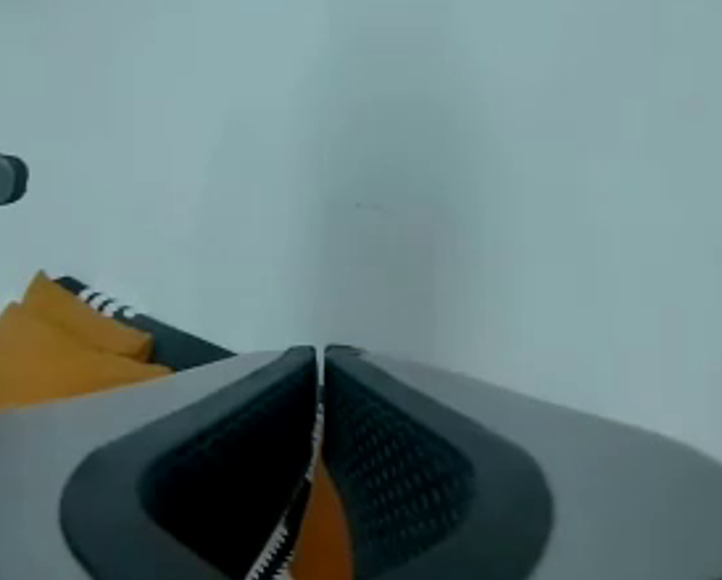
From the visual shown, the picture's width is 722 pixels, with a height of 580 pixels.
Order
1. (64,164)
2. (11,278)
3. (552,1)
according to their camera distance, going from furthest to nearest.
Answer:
(11,278)
(64,164)
(552,1)

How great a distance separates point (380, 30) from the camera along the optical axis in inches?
21.82

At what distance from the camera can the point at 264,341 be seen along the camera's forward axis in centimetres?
89.3

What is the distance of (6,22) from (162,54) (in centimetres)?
93.0

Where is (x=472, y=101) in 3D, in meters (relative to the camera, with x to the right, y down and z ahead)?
(0.180, -0.278, 0.555)

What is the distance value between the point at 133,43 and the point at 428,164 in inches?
30.75

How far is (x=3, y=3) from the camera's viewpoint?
866 millimetres

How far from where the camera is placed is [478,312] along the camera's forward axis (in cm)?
68.7

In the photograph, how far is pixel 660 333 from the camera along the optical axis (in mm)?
591

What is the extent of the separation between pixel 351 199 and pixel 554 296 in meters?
0.37

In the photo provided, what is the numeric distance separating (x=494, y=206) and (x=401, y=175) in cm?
15.8

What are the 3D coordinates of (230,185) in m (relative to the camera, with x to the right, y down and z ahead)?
(-0.271, -0.205, 0.781)

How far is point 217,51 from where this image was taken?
67.4 cm

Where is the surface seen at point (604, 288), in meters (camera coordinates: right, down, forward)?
(0.377, 0.018, 0.597)

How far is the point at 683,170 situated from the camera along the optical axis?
489 millimetres

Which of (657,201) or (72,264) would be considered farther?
(72,264)

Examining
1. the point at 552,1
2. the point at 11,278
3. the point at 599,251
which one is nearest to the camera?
the point at 552,1

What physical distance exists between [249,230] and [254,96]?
27.8 cm

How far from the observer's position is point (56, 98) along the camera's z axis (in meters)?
0.91

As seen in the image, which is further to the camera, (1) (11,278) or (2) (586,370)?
(1) (11,278)

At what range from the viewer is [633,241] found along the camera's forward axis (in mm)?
555

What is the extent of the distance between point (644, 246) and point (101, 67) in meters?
1.26
